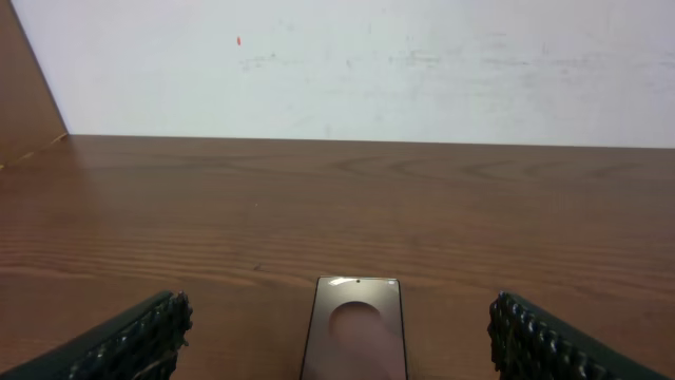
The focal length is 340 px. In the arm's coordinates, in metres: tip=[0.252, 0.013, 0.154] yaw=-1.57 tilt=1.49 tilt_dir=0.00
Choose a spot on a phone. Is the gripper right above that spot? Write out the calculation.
Phone: at (354, 347)
Spot straight below the gripper: below the picture
Offset right in the picture ≈ 0.013 m
Offset up in the picture ≈ 0.102 m
Picture right, in the arm's axes = (cos(yaw), sin(yaw)) = (cos(-1.57), sin(-1.57)) = (0.001, -1.000)
Picture up, in the arm's axes = (-sin(yaw), cos(yaw)) = (1.000, 0.001)
Move = offset right · picture right + offset up · picture up = 0.013 · (0.001, -1.000) + 0.102 · (1.000, 0.001) = (0.102, -0.013) m
New position = tip + move = (0.252, 0.013) + (0.102, -0.013) = (0.354, 0.000) m
Length of the move = √(0.102² + (-0.013)²) = 0.103 m
Lined up (within 0.02 m)? 0.103 ≥ 0.02, so no
